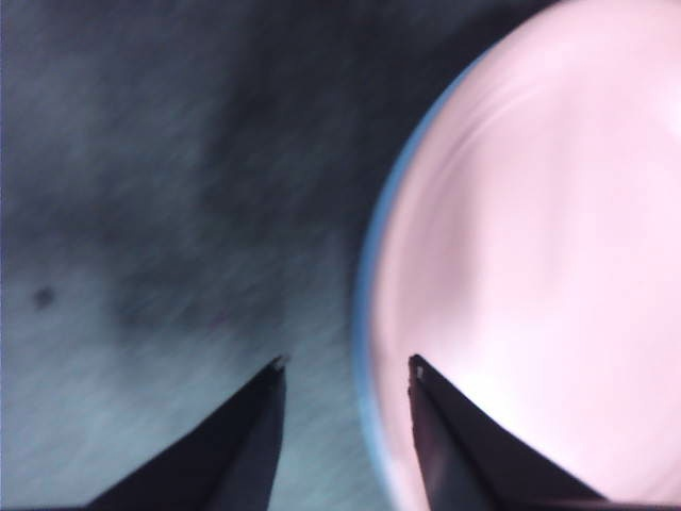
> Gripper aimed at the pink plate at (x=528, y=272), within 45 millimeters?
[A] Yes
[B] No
[B] No
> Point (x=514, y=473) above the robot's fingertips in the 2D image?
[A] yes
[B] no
[B] no
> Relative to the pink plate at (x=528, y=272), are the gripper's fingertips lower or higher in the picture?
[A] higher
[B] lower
[B] lower
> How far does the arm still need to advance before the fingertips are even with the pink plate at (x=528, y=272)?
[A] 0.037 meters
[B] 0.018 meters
[A] 0.037 meters
